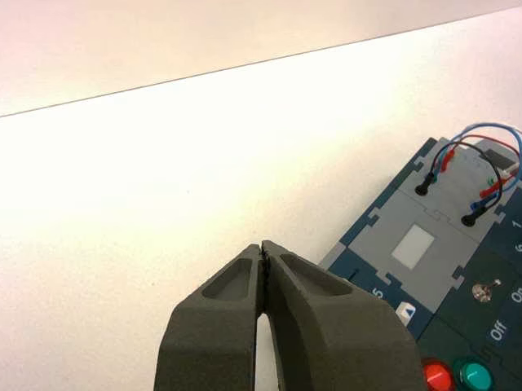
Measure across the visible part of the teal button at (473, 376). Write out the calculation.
Actual span ≈ 2.6 cm
Edge pixels: (460, 376), (491, 376)
Apparent span = 491 - 460 = 31 px
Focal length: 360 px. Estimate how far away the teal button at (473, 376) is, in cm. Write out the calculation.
Depth = focal length · actual span / apparent span = 360 · 2.6 / 31 = 30.2 cm
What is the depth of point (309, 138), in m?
0.56
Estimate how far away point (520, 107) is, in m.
0.59
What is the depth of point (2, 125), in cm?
57.7
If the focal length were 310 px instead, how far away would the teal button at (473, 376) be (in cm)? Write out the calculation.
Depth = focal length · actual span / apparent span = 310 · 2.6 / 31 = 26.0 cm
